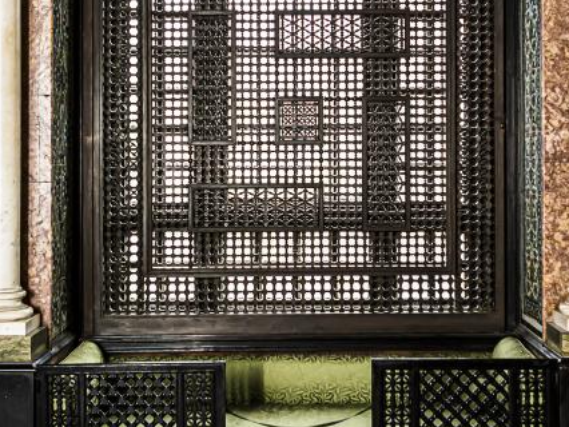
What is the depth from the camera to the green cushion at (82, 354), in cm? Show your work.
Edge pixels: (61, 362), (104, 360)
True span across the view ≈ 21.5 cm
Apparent span = √((104 − 61)² + (362 − 360)²) = 43 px
Focal length ≈ 820 px
Depth = focal length × true span / apparent span = 820 × 21.5 / 43 = 410.0 cm
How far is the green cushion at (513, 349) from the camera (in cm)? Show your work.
Edge pixels: (491, 356), (534, 356)
True span across the view ≈ 20.9 cm
Apparent span = 534 − 491 = 43 px
Depth = focal length × true span / apparent span = 820 × 20.9 / 43 = 398.6 cm
